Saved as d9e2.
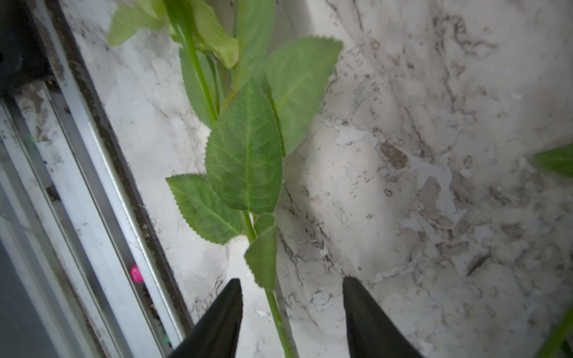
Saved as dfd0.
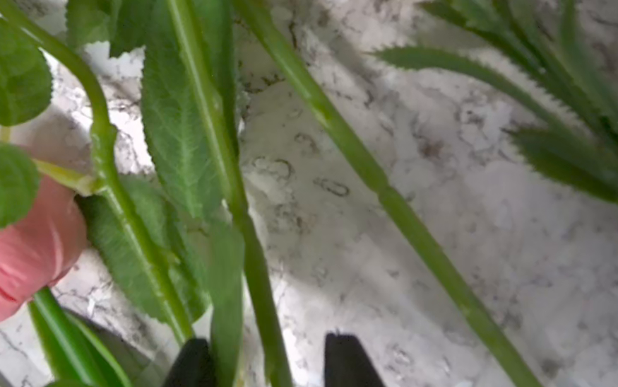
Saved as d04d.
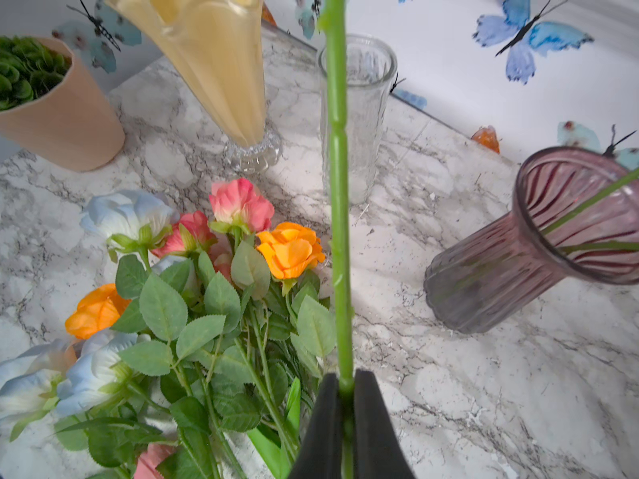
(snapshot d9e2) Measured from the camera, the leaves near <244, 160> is 3.5 inches away.
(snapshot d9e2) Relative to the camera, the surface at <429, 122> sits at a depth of 4.3 inches.
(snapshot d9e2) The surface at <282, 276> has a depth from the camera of 5.0 inches.
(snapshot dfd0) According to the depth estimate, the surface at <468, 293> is 5.0 inches from the camera.
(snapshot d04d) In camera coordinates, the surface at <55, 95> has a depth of 13.4 inches.
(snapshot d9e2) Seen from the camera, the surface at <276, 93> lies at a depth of 3.1 inches.
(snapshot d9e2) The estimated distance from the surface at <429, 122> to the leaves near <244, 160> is 4.0 inches.
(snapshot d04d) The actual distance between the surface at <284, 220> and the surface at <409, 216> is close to 7.3 inches.
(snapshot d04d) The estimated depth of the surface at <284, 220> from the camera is 15.5 inches.
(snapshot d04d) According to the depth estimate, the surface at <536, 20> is 12.5 inches from the camera.
